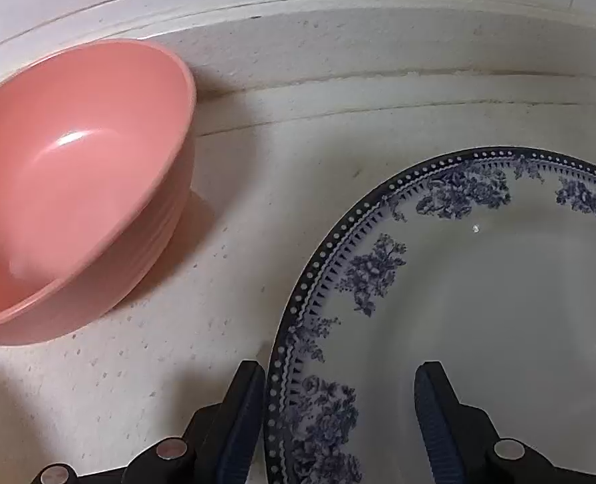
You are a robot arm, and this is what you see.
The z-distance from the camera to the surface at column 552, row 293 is 12.8 centimetres.
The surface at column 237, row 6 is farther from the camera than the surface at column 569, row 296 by 3.7 centimetres.
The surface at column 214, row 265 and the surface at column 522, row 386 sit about 11.2 centimetres from each other.
